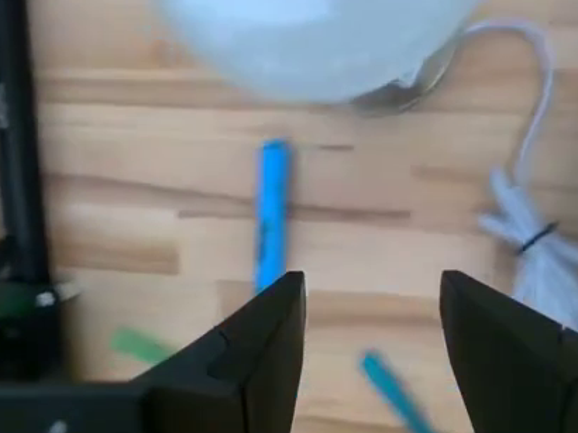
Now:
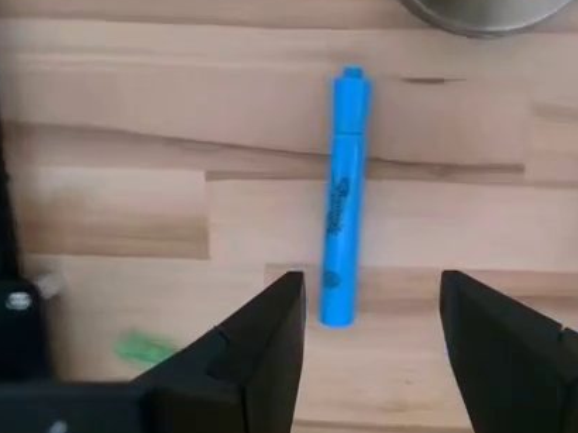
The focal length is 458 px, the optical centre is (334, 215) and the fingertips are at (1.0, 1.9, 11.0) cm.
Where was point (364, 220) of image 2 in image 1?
[288, 250]
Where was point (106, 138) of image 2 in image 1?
[111, 186]
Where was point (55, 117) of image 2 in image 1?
[77, 170]
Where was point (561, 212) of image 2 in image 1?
[438, 250]
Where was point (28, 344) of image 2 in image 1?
[50, 333]
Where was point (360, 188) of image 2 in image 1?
[282, 226]
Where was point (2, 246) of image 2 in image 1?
[39, 258]
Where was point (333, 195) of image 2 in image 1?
[262, 231]
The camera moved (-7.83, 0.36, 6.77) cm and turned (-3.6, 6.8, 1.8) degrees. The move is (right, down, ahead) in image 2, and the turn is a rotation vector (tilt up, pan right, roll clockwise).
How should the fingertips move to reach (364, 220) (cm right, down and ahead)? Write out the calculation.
In image 1: (288, 250)
Lens distortion: small
With the camera's turn undone = (288, 250) rotated by (3.6, -6.8, -1.8) degrees = (233, 224)
Disparity in x = 233 - 364 = -131 px
Pixels from centre = 233 - 334 = -101 px
Depth = (focal length * move right - pixels from centre * move ahead) / disparity = (458 * (-7.83) - (-101) * 6.77) / (-131) = (-3586.14 - (-683.77)) / (-131) = -2902.37 / (-131) = 22.2 cm
Right of the camera = (x - centre x) * depth / focal length = (364 - 334) * 22.2 / 458 = 1.5 cm
Down from the camera = (y - centre y) * depth / focal length = (220 - 215) * 22.2 / 458 = 0.2 cm
Offset = (right, down, depth) - fingertips = (1.5, 0.2, 22.2) - (1.0, 1.9, 11.0) = (0.5, -1.7, 11.2) cm
Would closing now pinch that exact spot? no
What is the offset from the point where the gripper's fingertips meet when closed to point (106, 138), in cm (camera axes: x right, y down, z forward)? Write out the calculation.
In image 1: (111, 186)
Lens distortion: small
With the camera's turn undone = (111, 186) rotated by (3.6, -6.8, -1.8) degrees = (36, 162)
Disparity in x = 36 - 106 = -70 px
Pixels from centre = 36 - 334 = -298 px
Depth = (focal length * move right - pixels from centre * move ahead) / disparity = (458 * (-7.83) - (-298) * 6.77) / (-70) = (-3586.14 - (-2017.46)) / (-70) = -1568.68 / (-70) = 22.4 cm
Right of the camera ~ -11.3 cm
Down from the camera ~ -3.8 cm
Offset = (right, down, depth) - fingertips = (-11.3, -3.8, 22.4) - (1.0, 1.9, 11.0) = (-12.3, -5.7, 11.4) cm
Would closing now pinch that exact spot? no
